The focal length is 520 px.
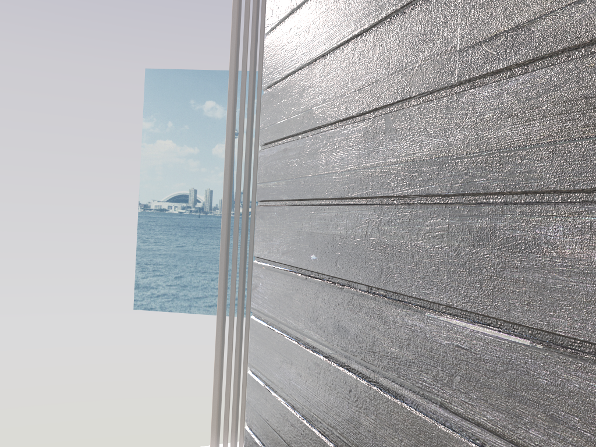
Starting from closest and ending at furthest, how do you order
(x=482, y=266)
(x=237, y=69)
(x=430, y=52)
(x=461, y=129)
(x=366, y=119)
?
(x=482, y=266) < (x=461, y=129) < (x=430, y=52) < (x=366, y=119) < (x=237, y=69)

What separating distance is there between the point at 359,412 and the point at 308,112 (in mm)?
518

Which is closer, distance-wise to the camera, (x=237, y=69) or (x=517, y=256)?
(x=517, y=256)

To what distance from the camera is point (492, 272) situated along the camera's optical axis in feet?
1.72

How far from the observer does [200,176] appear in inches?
1223

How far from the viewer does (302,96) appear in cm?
96

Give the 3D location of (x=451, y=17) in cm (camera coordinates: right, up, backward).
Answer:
(18, 24, -60)

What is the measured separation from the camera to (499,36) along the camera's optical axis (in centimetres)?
53

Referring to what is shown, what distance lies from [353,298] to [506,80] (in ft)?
1.24

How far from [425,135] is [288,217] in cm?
42

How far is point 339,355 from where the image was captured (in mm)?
798

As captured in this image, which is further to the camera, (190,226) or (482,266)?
(190,226)

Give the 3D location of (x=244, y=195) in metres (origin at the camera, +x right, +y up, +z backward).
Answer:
(-0.17, 0.09, -1.64)

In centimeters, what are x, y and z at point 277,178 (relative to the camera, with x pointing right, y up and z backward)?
(-4, 9, -106)

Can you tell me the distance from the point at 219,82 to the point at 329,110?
31541mm

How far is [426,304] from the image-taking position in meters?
0.62

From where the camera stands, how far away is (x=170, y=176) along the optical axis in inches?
1230

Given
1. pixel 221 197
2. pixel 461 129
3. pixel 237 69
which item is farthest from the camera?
pixel 221 197

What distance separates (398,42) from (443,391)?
446 millimetres

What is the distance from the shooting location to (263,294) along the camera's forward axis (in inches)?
43.4

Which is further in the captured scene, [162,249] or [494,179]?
[162,249]

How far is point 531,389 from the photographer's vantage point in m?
0.47

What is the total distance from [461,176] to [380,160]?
16cm
